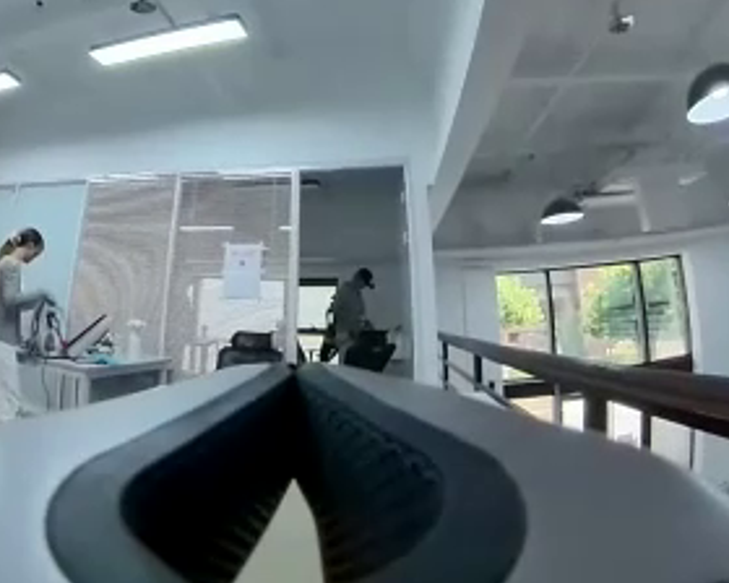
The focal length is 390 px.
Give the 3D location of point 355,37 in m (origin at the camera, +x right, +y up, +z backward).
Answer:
(-0.020, 2.224, -2.978)

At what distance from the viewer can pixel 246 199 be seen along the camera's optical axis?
308.2cm

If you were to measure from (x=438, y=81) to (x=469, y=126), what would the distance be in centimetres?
80.1

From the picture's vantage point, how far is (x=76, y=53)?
260.6 cm

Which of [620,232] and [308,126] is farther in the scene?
[620,232]

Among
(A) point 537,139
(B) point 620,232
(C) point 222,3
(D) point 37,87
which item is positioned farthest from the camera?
(B) point 620,232

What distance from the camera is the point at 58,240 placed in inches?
122.23

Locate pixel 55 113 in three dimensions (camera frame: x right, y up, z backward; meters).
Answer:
(-3.413, 1.785, -3.167)

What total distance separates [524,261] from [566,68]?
2902 mm

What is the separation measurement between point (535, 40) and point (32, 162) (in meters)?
5.318

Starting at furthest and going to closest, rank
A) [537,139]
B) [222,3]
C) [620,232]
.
[620,232], [537,139], [222,3]

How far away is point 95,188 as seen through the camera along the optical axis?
123.40 inches

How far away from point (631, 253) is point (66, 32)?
300.66 inches

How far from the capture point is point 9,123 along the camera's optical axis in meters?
3.183

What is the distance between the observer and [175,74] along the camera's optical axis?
3120 millimetres

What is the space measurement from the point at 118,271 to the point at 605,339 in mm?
6735

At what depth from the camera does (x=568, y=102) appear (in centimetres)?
394.6

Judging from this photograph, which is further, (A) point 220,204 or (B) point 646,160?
(B) point 646,160

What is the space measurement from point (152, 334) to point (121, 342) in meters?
0.343

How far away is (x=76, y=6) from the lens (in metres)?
2.132

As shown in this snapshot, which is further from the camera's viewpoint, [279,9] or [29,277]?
[29,277]

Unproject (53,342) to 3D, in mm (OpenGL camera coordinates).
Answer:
(-1936, -448, -2099)

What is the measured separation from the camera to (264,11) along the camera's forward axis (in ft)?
8.400
